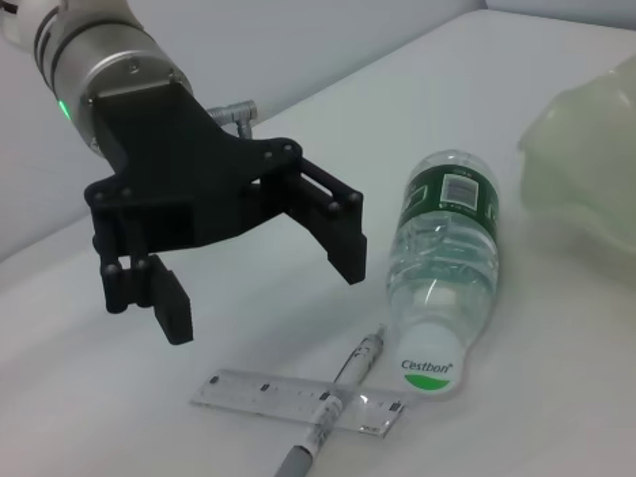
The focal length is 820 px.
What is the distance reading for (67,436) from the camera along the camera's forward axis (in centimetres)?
52.7

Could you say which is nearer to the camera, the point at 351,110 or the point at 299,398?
the point at 299,398

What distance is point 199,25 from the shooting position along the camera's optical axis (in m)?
0.846

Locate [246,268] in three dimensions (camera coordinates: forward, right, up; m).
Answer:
(0.621, -0.054, -0.022)

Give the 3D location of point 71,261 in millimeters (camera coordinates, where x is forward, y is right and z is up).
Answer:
(766, -226, -21)

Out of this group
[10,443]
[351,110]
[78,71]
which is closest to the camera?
[78,71]

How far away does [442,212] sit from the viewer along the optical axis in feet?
1.495

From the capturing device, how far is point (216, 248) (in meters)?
0.670

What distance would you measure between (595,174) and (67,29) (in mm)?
297

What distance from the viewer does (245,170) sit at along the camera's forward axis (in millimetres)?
337

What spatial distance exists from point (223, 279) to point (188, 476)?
0.198m

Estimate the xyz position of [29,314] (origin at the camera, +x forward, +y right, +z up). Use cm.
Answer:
(70.5, -24.3, -6.4)

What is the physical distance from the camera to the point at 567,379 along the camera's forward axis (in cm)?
39.7

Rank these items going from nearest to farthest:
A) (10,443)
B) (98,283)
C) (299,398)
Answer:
(299,398) < (10,443) < (98,283)

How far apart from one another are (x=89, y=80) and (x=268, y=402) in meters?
0.201

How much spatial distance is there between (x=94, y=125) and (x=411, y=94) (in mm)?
454

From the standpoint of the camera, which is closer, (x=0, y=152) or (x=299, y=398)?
(x=299, y=398)

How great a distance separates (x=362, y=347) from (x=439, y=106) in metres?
0.325

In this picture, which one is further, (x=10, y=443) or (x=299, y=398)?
(x=10, y=443)

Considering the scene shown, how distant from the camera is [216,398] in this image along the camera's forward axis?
0.495m

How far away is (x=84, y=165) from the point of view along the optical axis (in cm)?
84.8

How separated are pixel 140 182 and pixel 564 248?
10.48 inches

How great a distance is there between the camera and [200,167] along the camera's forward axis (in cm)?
33.8
